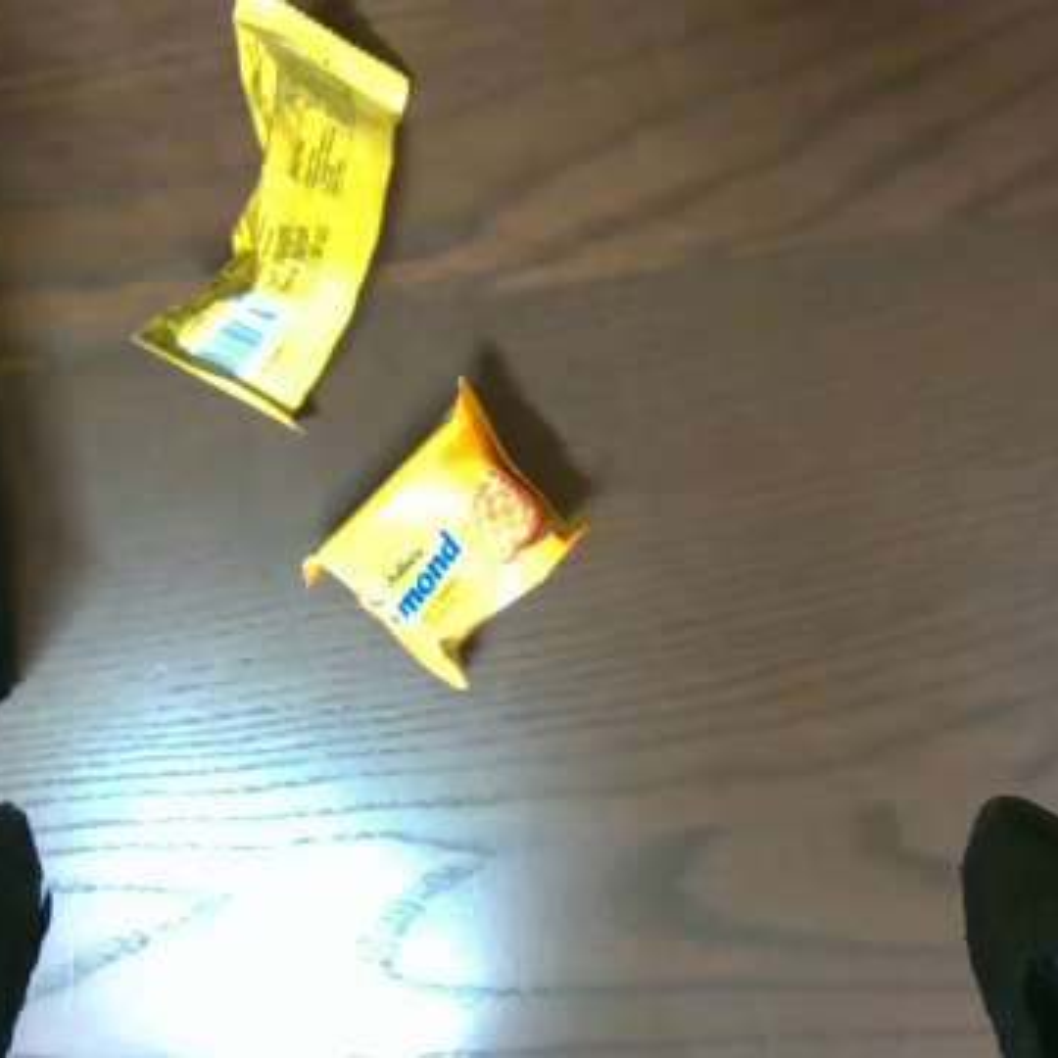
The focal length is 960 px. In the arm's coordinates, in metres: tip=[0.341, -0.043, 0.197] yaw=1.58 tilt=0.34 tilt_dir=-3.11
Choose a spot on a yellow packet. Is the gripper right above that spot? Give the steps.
Yellow packet: pixel (454, 542)
Going straight down, the gripper lands at: (495, 591)
Offset right in the image ≈ -0.012 m
Offset up in the image ≈ 0.015 m
Image right, in the arm's axes = (cos(yaw), sin(yaw)) = (cos(1.58), sin(1.58)) = (-0.009, 1.000)
Image up, in the arm's axes = (-sin(yaw), cos(yaw)) = (-1.000, -0.009)
Move = offset right × image right + offset up × image up = -0.012 × (-0.009, 1.000) + 0.015 × (-1.000, -0.009) = (-0.015, -0.012) m
Target = tip + move = (0.341, -0.043) + (-0.015, -0.012) = (0.326, -0.055) m
Length of the move = √((-0.015)² + (-0.012)²) = 0.019 m
Lined up (within 0.02 m)? 0.019 < 0.02, so yes
